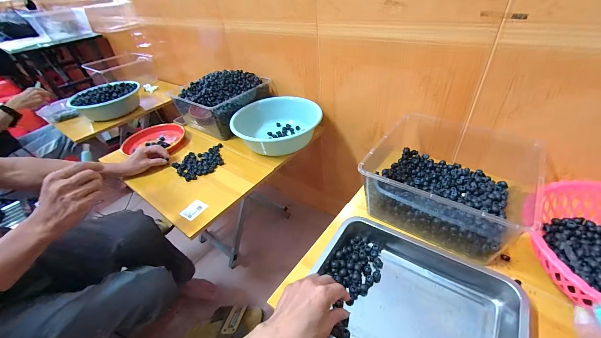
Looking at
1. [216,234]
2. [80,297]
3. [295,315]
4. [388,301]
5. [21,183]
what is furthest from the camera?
[216,234]

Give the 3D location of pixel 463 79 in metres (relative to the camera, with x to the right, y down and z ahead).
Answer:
(0.388, -0.212, 0.600)

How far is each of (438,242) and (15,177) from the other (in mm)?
1114

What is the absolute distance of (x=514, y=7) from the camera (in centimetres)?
48.6

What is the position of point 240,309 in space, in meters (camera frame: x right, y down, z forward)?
(-0.217, 0.502, 0.904)

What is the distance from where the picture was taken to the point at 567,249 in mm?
443

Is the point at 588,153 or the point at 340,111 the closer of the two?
the point at 588,153

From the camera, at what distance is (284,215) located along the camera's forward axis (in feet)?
4.007

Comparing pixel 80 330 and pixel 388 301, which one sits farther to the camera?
pixel 80 330

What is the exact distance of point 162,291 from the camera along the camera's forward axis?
647 millimetres

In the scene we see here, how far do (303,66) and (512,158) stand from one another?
0.669 metres

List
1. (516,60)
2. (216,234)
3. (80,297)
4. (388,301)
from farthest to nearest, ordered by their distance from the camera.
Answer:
(216,234) > (80,297) > (516,60) > (388,301)

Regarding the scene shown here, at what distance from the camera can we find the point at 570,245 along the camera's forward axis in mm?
449

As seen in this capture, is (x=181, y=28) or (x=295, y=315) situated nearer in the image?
(x=295, y=315)

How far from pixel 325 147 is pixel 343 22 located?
44.5 centimetres

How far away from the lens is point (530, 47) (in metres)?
0.504

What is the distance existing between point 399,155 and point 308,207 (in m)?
0.585

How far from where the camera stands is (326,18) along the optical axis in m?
0.730

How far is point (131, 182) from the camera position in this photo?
2.595 ft

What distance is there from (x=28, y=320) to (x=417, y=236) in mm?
879

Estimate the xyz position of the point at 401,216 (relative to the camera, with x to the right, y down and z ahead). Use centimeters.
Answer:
(21.4, 10.0, 53.5)

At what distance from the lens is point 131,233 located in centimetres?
66.7

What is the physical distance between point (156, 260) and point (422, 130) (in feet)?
2.887
